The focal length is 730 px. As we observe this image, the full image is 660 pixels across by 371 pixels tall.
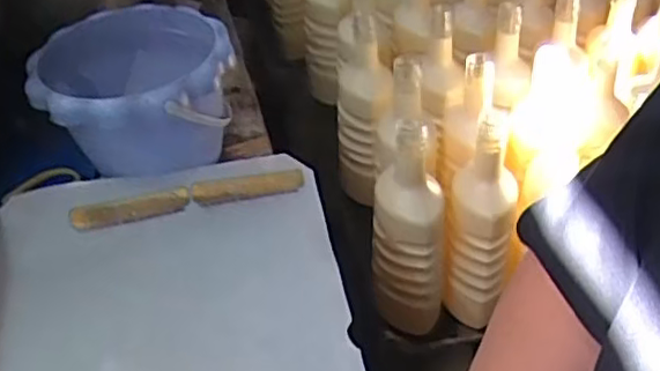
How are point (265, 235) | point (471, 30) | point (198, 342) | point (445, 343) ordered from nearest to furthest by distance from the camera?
1. point (198, 342)
2. point (265, 235)
3. point (445, 343)
4. point (471, 30)

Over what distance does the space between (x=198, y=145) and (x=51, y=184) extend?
0.121 m

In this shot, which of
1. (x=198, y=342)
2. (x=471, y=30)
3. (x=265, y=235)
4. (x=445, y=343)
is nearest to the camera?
(x=198, y=342)

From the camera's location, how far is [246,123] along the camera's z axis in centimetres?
69.8

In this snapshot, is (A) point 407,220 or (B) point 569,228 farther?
(A) point 407,220

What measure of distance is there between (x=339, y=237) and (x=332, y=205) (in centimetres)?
4.9

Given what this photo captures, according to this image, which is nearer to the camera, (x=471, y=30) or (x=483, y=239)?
(x=483, y=239)

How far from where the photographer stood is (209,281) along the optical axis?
1.848ft

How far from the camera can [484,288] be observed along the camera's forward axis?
75.8 centimetres

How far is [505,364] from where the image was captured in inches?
13.55

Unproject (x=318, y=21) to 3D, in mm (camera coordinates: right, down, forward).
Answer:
(-15, -242, 1097)

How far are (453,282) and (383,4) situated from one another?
458 mm

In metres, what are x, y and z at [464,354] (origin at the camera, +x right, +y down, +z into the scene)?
(0.150, 0.189, 0.795)

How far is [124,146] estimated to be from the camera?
57.6cm

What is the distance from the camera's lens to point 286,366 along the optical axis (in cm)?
50.0

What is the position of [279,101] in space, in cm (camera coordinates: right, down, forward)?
(-7.9, -13.2, 117.3)

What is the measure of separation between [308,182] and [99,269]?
6.98 inches

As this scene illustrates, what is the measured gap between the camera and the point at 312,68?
115.7cm

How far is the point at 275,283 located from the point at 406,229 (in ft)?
0.634

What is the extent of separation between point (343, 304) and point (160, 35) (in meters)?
0.286

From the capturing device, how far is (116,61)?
0.685m

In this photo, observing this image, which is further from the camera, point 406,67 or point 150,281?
point 406,67

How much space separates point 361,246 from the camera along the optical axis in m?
0.996
